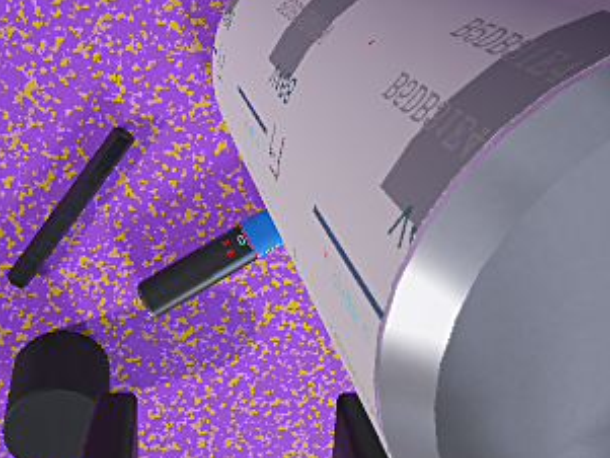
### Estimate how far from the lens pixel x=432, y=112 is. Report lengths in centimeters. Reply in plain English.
From the viewpoint of this photo, pixel x=432, y=112 is 7.8 cm away.

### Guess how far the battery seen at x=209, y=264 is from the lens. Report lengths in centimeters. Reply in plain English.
Along the camera's viewing axis, the battery seen at x=209, y=264 is 19.1 cm out.

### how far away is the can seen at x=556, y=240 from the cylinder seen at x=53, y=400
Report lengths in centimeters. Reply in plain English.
The cylinder seen at x=53, y=400 and the can seen at x=556, y=240 sit about 14.6 cm from each other.

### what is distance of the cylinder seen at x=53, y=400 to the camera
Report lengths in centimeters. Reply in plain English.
The distance between the lens and the cylinder seen at x=53, y=400 is 18.1 cm.

